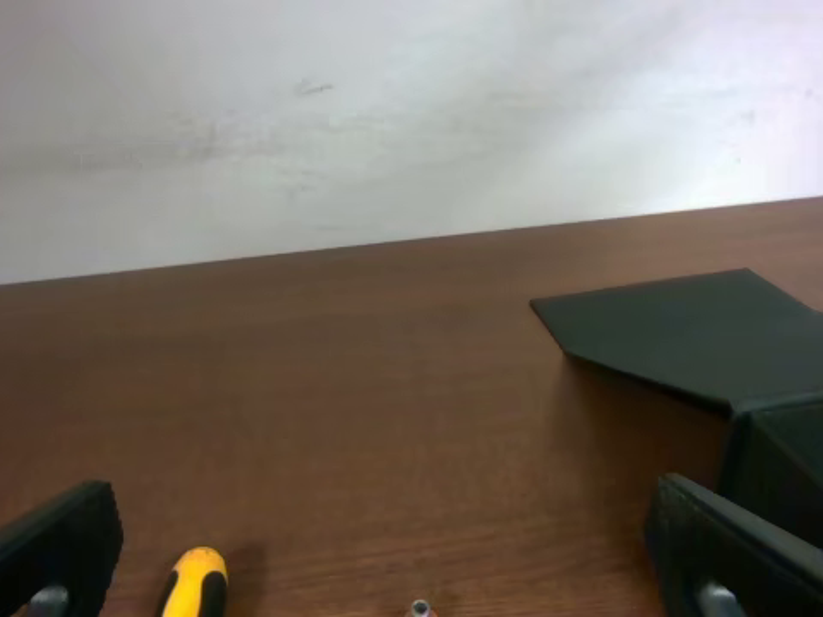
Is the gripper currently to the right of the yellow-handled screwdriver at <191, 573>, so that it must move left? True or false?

true

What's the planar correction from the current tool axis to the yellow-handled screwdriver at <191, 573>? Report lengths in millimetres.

left by 86, then down by 141

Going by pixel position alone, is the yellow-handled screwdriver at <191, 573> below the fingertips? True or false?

true

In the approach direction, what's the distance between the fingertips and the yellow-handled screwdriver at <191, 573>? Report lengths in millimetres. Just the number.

99

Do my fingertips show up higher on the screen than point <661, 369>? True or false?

false

